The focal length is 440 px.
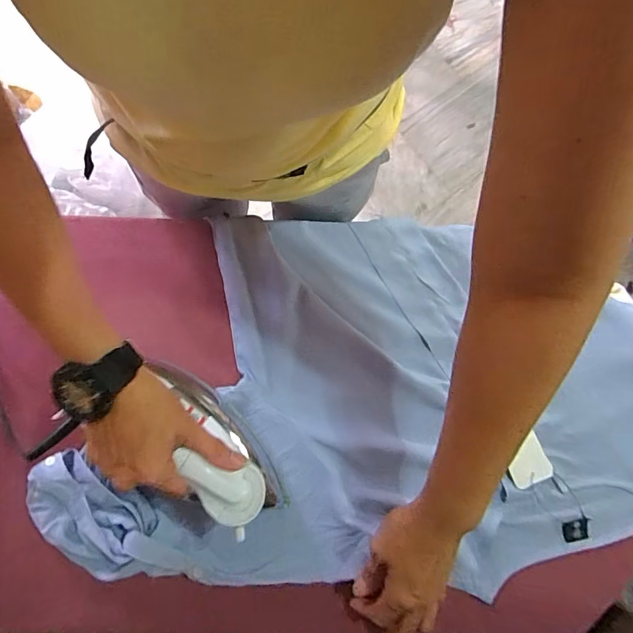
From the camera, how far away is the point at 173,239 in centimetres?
56.5

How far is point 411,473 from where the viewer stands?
522 mm

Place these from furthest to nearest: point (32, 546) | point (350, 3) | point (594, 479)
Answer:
point (594, 479) > point (32, 546) > point (350, 3)

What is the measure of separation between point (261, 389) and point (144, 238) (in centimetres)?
24.5

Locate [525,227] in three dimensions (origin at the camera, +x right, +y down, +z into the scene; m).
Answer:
(0.120, -0.053, 0.274)

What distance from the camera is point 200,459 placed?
0.377 metres

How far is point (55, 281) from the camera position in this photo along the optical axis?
321 millimetres

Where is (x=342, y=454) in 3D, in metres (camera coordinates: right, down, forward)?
(0.025, 0.152, 0.520)

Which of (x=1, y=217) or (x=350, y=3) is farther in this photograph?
(x=1, y=217)

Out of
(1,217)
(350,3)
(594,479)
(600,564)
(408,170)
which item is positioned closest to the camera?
(350,3)

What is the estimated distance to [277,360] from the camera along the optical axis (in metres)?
0.527

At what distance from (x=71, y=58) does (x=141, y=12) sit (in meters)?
0.074

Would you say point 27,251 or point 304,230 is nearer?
point 27,251

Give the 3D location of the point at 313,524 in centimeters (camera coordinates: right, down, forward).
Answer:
(-0.8, 22.0, 49.9)

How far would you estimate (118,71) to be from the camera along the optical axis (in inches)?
9.75

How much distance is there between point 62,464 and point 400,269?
447 mm

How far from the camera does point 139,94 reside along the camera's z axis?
27.2 cm

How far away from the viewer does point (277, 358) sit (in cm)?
52.7

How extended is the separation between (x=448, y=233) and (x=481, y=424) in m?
0.303

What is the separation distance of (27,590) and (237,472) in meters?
0.283

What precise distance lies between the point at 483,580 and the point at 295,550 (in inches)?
7.89

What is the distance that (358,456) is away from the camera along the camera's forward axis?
0.521 meters
